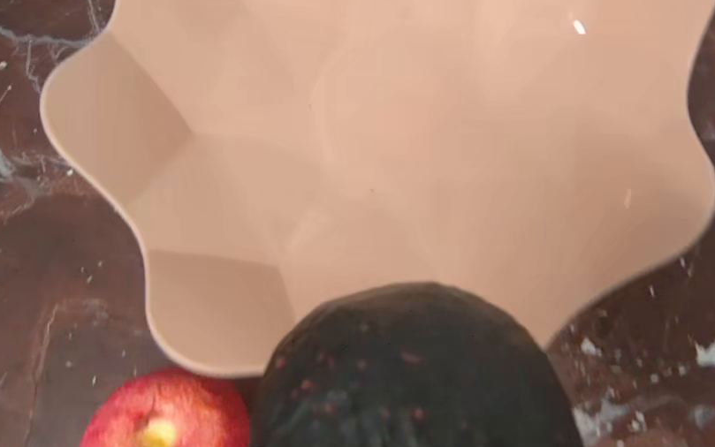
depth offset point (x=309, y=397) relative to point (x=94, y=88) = -15.1 cm.
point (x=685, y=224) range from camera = 18.8 cm.
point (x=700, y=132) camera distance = 26.1 cm.
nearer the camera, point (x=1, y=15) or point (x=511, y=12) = Point (x=511, y=12).
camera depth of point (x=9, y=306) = 28.7 cm.
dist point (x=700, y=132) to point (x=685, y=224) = 9.7 cm.
